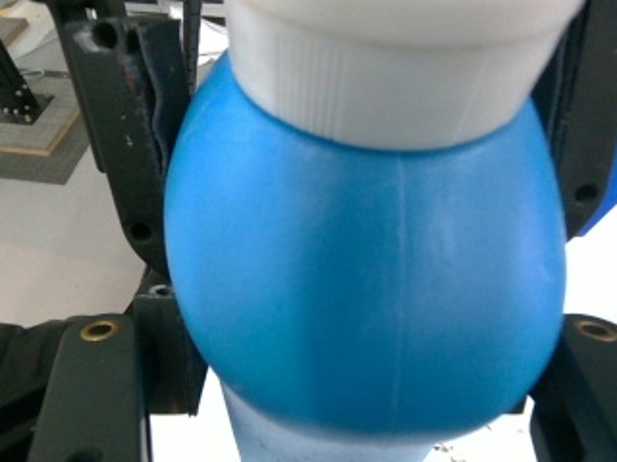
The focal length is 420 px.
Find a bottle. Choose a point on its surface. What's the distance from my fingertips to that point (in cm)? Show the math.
Where the fingertips would meet: pixel (313, 255), depth ≈ 11.2 cm
Bottle: pixel (365, 235), depth ≈ 5.1 cm
Forward = object depth - fingertip depth = 5.1 - 11.2 = -6.1 cm
Right of the fingertips ≈ 0.1 cm
Down from the fingertips ≈ -0.6 cm
Straight-line distance = √(forward² + right² + down²) = √((-6.1)² + 0.1² + (-0.6)²) = 6.1 cm
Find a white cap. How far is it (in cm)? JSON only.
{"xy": [390, 74], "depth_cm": 4.2}
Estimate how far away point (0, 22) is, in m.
1.942
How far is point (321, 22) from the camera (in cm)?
3.9
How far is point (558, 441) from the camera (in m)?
0.070
